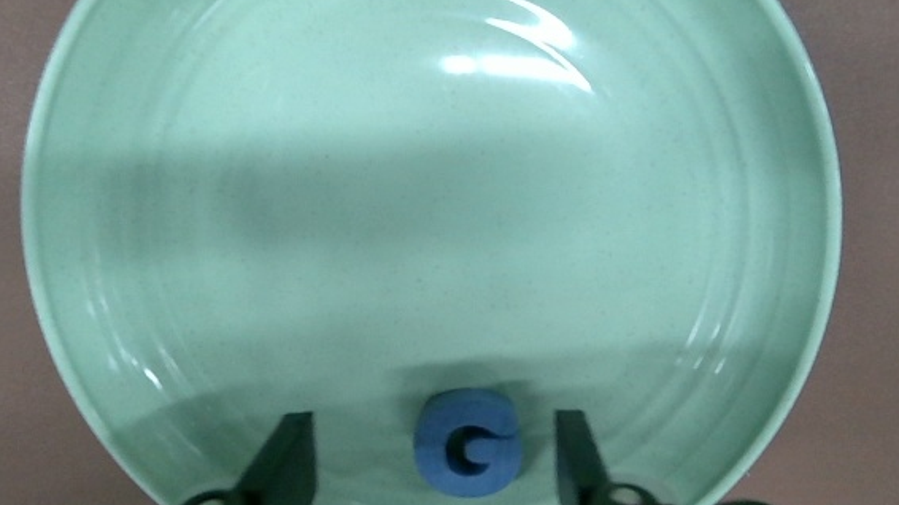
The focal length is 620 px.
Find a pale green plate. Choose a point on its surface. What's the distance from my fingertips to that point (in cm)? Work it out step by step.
Where the fingertips would meet: at (433, 437), depth ≈ 16.4 cm
Pale green plate: at (415, 115), depth ≈ 16.3 cm
Ahead = object depth - fingertip depth = 16.3 - 16.4 = -0.1 cm
Right of the fingertips ≈ -0.5 cm
Down from the fingertips ≈ -8.6 cm
Total distance = √(ahead² + right² + down²) = √((-0.1)² + (-0.5)² + (-8.6)²) = 8.6 cm
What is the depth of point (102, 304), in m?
0.162
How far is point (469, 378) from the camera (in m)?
0.177
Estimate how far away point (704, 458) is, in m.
0.163
